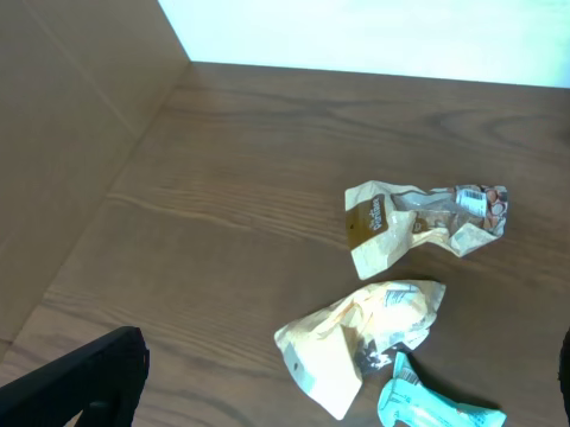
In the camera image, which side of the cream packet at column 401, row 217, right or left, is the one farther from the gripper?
right

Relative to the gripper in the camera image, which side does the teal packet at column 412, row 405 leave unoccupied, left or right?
left

